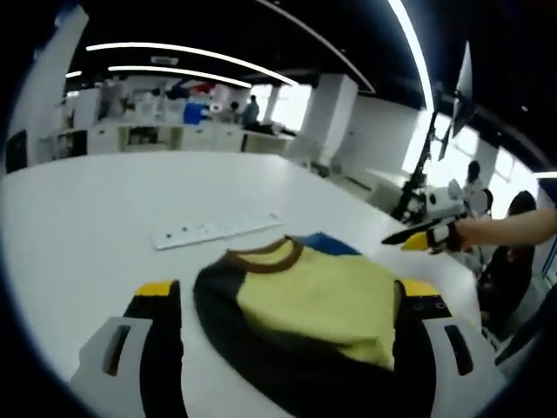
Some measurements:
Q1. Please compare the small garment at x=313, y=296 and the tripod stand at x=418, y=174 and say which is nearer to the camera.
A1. That's the small garment.

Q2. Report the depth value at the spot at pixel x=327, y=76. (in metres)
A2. Its depth is about 3.619 metres.

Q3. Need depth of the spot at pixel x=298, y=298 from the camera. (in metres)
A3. It's roughly 0.221 metres from the lens.

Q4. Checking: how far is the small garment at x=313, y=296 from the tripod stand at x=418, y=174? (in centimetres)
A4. Best guess: 81.7 centimetres.

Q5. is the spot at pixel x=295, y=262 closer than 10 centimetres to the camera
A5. No.

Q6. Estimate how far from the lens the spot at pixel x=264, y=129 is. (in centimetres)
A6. Somewhere near 255.2 centimetres.

